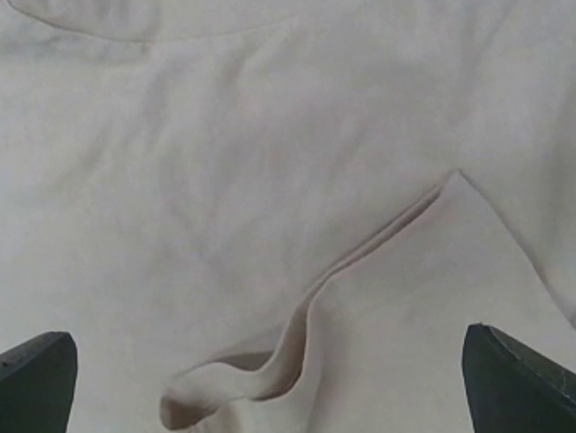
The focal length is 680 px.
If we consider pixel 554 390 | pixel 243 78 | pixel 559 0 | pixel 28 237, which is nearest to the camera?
pixel 554 390

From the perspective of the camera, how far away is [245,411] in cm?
26.5

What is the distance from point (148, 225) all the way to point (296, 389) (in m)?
0.084

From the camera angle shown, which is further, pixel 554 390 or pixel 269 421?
pixel 269 421

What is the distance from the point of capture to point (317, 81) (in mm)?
240

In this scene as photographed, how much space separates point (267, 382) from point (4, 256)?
11.7 centimetres

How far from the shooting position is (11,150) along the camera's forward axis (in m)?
0.264

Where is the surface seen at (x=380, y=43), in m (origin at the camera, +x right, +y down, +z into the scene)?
(0.031, -0.058, 0.233)

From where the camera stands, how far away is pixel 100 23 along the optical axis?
0.250 meters

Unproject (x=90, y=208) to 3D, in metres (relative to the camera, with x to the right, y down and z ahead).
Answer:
(-0.076, -0.003, 0.263)

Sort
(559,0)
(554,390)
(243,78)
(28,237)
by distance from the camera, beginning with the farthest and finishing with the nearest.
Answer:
(28,237) → (243,78) → (559,0) → (554,390)

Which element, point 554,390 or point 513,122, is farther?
point 513,122

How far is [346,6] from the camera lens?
234 millimetres

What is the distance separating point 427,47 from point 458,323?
98mm

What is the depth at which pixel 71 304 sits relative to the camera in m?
0.271

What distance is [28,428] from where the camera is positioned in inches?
4.74

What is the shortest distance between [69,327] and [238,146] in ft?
0.336

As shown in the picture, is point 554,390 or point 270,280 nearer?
point 554,390

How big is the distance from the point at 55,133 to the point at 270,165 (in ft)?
0.275

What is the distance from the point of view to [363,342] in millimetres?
252

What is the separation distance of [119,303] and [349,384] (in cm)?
9.5

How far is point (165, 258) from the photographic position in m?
0.261

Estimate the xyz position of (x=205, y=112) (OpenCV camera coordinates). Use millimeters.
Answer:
(-30, -37, 248)
